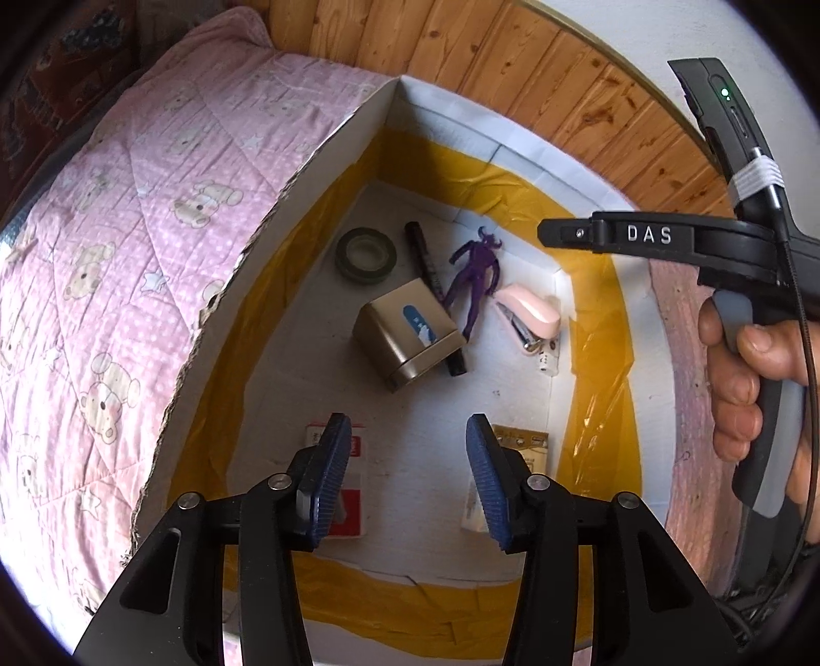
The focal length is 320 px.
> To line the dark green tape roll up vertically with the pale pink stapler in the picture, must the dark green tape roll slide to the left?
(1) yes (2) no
(2)
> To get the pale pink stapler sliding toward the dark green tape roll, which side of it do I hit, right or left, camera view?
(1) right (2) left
(1)
